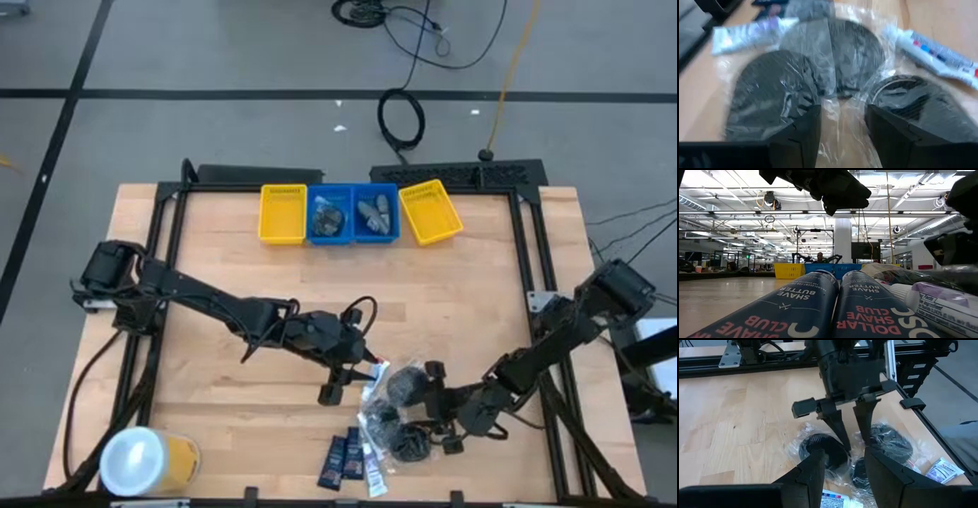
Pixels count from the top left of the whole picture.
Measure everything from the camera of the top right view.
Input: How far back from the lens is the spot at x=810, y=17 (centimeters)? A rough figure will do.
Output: Around 15 cm
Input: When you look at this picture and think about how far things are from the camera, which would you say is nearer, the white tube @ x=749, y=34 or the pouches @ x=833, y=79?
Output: The pouches
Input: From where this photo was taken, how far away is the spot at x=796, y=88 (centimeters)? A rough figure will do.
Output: Around 11 cm
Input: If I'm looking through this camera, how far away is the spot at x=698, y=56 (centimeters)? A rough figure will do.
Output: Around 16 cm
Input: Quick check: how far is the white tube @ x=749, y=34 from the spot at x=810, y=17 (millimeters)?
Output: Around 68 mm
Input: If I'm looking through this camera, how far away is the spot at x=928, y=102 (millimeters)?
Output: Around 102 mm
